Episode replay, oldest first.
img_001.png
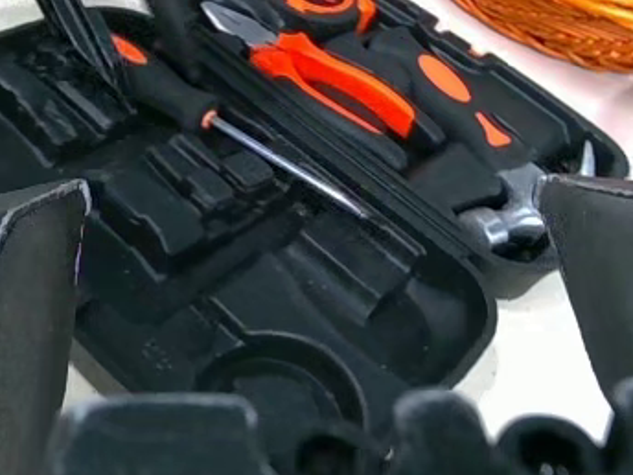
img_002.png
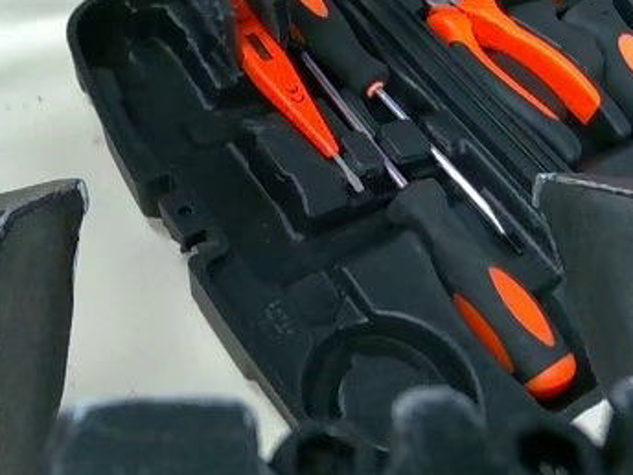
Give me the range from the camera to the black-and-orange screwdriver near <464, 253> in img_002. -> It's about 26.8 centimetres away.
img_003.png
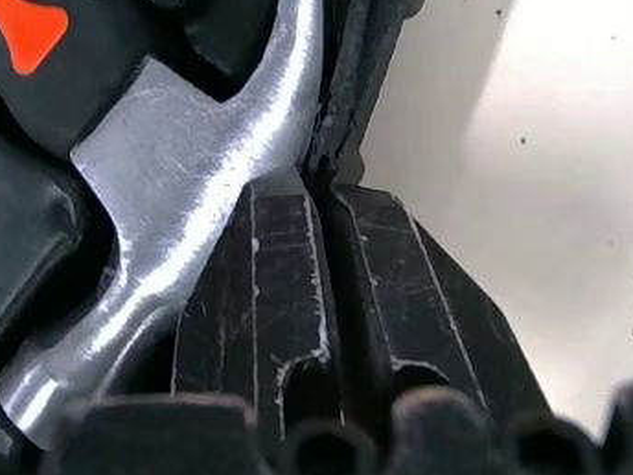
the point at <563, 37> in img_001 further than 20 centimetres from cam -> Yes.
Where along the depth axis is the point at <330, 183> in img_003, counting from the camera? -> 10.7 centimetres.
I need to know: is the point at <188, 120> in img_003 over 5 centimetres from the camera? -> Yes.
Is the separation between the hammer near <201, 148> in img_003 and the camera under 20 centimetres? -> Yes.
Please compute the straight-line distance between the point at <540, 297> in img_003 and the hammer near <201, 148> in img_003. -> Looks like 6.1 centimetres.
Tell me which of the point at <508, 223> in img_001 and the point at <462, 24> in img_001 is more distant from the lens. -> That's the point at <462, 24> in img_001.
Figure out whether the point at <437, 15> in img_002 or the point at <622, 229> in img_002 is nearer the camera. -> I'd say the point at <622, 229> in img_002.
